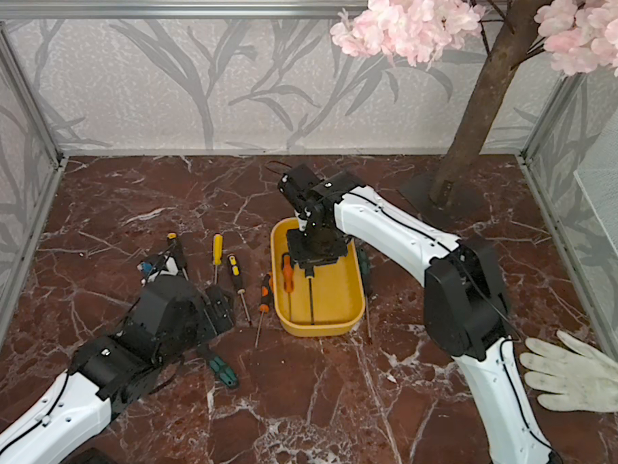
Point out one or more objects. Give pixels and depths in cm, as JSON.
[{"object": "black yellow small screwdriver", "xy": [236, 268], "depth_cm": 100.2}, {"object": "small orange black screwdriver", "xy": [266, 282], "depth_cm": 98.2}, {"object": "yellow handle screwdriver", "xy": [217, 243], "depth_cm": 104.5}]
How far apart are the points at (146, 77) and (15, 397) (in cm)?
67.6
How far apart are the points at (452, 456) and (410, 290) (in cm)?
29.9
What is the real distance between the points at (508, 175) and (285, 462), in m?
0.828
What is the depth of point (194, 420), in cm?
83.6
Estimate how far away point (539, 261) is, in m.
1.034
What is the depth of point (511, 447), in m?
0.634
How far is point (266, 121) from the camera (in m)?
1.204
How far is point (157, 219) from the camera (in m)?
1.112
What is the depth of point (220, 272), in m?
1.020
